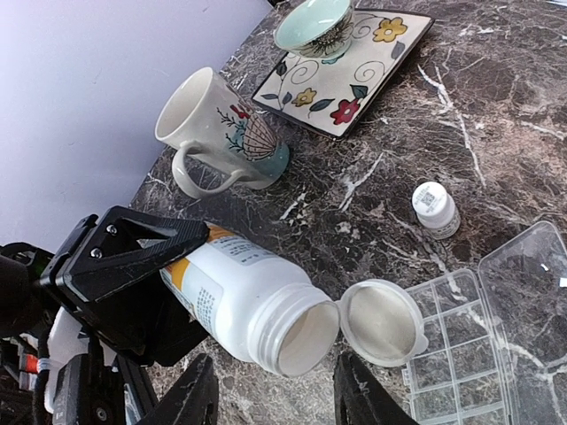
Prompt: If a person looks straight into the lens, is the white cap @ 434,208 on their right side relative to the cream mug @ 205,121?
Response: no

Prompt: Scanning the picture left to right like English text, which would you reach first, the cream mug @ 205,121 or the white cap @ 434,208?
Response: the cream mug

